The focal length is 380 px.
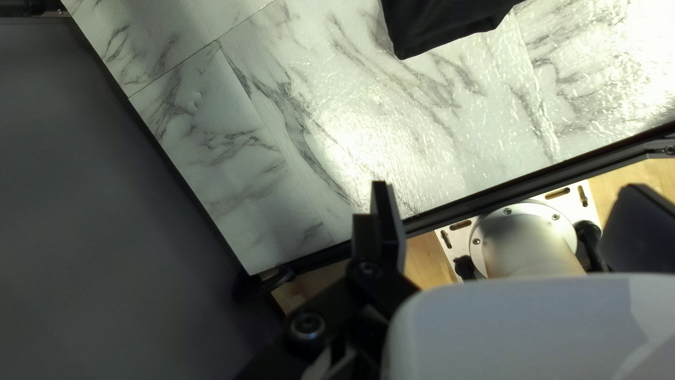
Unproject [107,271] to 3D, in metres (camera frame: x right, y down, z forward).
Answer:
(-0.262, 0.082, 0.429)

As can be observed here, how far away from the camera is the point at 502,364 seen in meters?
0.062

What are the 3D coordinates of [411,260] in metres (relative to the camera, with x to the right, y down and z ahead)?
(0.102, 0.088, 0.540)

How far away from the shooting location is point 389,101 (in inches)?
17.67

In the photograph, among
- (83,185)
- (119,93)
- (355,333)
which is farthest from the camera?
(119,93)

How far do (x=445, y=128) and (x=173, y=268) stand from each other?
0.392m

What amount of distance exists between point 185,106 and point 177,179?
4.51 inches

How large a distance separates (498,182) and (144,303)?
451mm

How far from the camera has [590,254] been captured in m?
0.458

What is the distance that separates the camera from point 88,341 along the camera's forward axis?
0.388 metres

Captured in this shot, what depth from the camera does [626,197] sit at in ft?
0.442

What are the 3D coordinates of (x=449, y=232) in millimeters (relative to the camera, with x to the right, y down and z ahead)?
(146, 44, 504)

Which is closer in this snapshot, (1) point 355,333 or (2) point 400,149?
(1) point 355,333

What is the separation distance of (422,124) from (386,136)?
45 millimetres

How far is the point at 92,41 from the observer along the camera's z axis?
48.8 centimetres

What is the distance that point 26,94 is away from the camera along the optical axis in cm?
42.1

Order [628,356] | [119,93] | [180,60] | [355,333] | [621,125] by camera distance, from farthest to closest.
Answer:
[119,93], [180,60], [621,125], [355,333], [628,356]

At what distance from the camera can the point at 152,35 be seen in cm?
46.9

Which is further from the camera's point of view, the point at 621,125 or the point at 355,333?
the point at 621,125

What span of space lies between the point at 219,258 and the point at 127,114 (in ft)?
0.789

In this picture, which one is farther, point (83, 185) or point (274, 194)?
point (274, 194)

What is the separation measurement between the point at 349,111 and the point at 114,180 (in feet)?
1.004

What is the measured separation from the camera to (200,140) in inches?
20.41
